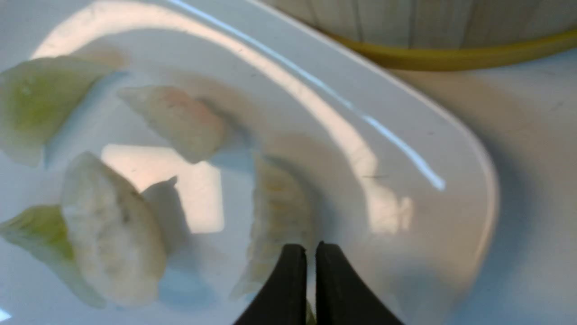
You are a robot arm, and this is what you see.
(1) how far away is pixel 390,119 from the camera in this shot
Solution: I'd estimate 161 mm.
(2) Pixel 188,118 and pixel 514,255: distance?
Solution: roughly 134 mm
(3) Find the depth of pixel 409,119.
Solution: I'd say 158 mm.
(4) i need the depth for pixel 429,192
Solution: About 152 mm.
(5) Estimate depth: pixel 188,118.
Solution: Somewhere near 164 mm.
